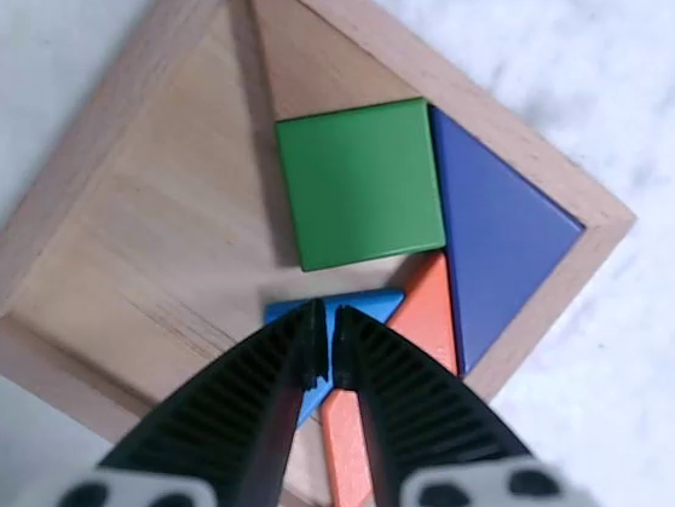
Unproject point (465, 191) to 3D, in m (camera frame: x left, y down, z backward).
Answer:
(-0.030, -0.014, -0.126)

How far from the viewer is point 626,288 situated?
143mm

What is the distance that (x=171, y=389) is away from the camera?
0.140m

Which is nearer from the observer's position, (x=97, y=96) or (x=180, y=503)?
(x=180, y=503)

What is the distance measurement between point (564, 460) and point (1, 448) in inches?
5.83

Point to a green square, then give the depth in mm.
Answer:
(361, 180), 124 mm

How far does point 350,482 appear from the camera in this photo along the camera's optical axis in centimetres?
14.2

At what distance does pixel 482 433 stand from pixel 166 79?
100 millimetres

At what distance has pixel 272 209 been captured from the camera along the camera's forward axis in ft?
0.434

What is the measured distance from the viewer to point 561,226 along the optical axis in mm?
129

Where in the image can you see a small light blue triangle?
[364,305]

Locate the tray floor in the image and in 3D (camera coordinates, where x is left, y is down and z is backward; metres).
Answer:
(157, 242), at (0.043, -0.003, -0.132)

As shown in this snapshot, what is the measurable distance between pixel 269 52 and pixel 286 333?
0.208ft

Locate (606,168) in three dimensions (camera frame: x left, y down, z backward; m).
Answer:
(-0.068, -0.021, -0.136)

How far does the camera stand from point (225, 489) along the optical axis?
7.8 cm

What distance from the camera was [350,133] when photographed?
12.2 centimetres

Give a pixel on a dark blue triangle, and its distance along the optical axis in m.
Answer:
(496, 234), 0.128 m

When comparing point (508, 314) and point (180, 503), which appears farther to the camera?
point (508, 314)

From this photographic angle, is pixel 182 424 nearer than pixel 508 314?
Yes

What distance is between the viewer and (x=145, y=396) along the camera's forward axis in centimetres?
14.0

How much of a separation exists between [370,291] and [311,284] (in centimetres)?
1.5
